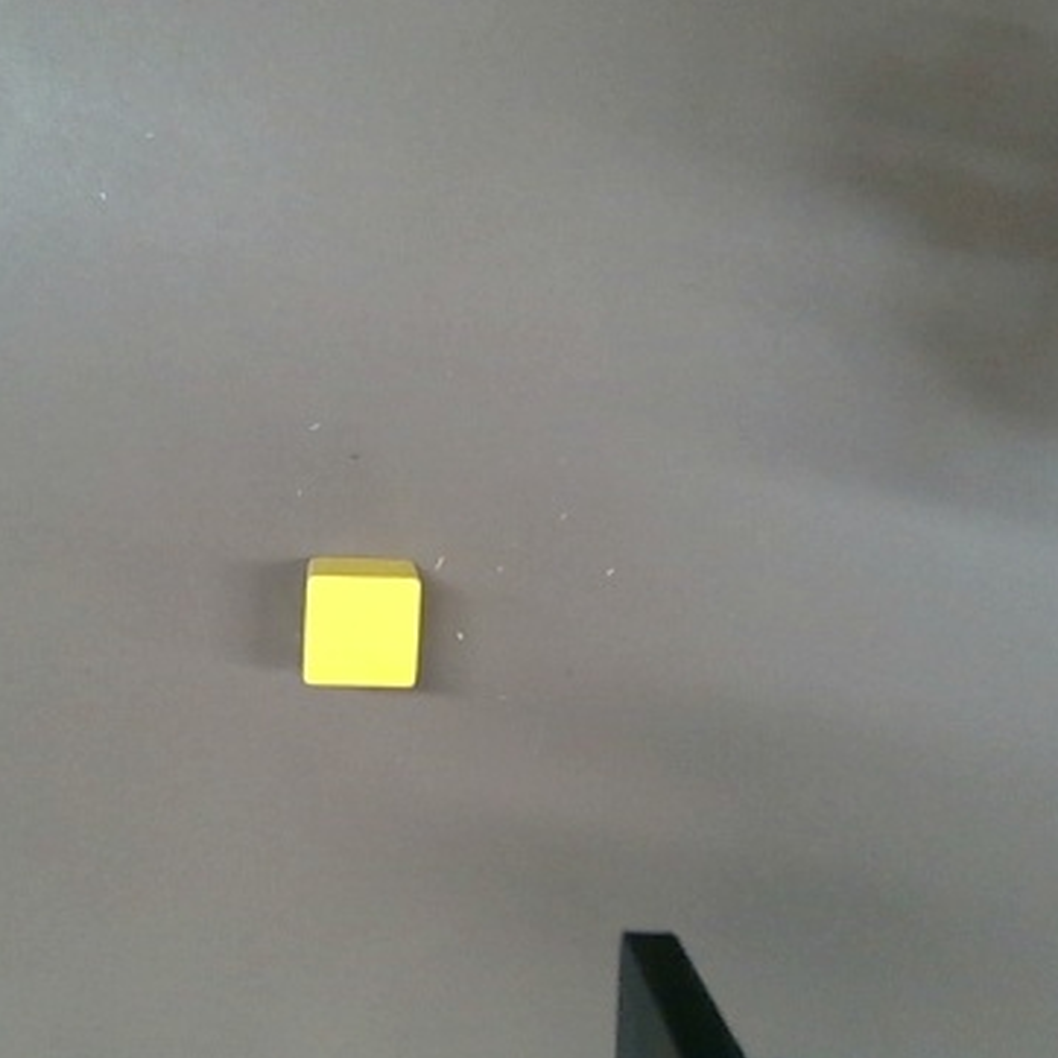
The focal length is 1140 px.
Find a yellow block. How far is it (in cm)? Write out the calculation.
Location: (366, 621)
Edge pixels: (302, 622), (422, 622)
Apparent span = 422 − 302 = 120 px
Real span ≈ 5.2 cm
Depth = focal length × real span ÷ apparent span = 1140 × 5.2 ÷ 120 = 49.4 cm
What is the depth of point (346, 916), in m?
0.57
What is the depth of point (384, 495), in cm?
53.6
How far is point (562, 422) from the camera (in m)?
0.53
